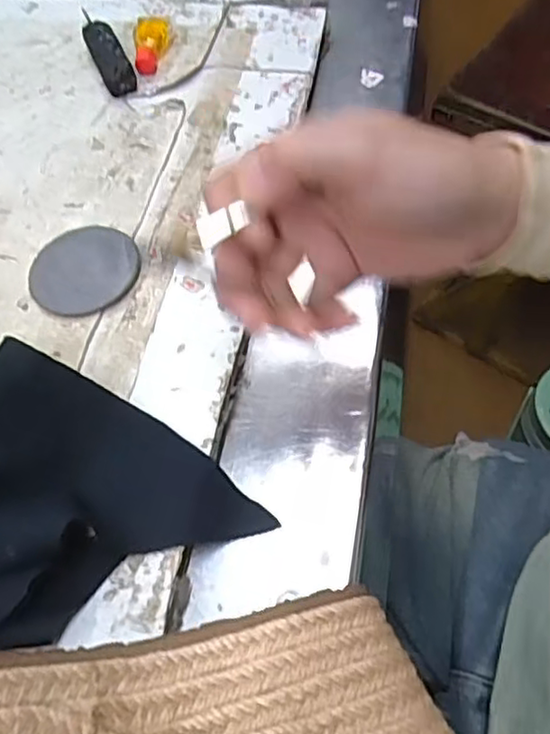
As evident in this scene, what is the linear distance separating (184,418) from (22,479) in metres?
0.072

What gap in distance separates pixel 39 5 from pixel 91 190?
0.210m

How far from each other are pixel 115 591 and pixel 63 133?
283mm

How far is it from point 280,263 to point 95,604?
155 mm

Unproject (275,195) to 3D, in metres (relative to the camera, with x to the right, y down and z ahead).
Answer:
(0.000, -0.061, 0.225)

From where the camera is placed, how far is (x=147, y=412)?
0.303 m

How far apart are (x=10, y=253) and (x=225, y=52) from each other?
20.5 cm

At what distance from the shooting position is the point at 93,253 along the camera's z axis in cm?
34.8

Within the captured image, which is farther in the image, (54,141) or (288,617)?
(54,141)

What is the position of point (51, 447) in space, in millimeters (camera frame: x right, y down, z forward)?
(-95, 33, 280)

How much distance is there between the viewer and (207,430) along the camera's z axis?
0.980ft

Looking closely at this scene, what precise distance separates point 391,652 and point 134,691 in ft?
0.283

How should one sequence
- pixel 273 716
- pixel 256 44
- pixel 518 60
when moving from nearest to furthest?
pixel 273 716, pixel 256 44, pixel 518 60

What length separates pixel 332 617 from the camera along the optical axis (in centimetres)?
23.3

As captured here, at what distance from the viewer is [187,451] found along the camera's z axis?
11.57 inches

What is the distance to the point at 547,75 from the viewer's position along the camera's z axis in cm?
75.7

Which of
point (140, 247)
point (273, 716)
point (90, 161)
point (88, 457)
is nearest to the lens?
point (273, 716)

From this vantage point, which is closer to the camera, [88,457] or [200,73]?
[88,457]

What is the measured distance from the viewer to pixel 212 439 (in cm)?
29.7

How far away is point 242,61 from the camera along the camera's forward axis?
1.390 ft

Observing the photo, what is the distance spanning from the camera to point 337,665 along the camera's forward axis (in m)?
0.223

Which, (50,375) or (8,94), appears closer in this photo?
(50,375)

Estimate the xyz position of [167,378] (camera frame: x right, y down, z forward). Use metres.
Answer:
(-0.052, 0.005, 0.313)
